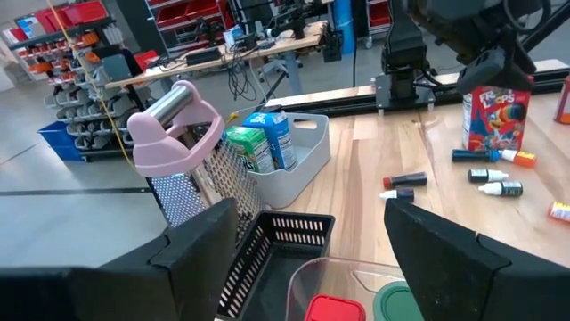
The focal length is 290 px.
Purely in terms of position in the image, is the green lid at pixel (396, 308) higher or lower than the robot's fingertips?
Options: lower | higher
lower
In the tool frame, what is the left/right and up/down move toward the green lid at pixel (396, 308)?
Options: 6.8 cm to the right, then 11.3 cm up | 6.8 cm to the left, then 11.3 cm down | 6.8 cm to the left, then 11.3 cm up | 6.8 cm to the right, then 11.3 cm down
6.8 cm to the right, then 11.3 cm down
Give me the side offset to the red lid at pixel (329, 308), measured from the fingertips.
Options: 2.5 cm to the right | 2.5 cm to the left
2.5 cm to the right
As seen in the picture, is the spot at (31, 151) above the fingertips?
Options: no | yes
yes
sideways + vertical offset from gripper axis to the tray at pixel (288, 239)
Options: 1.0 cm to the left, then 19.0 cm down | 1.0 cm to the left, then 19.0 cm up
1.0 cm to the left, then 19.0 cm down
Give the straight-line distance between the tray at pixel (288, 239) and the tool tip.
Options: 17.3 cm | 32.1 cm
32.1 cm
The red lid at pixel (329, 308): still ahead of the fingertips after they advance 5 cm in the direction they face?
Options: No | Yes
Yes
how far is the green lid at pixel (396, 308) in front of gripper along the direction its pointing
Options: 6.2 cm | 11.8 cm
6.2 cm
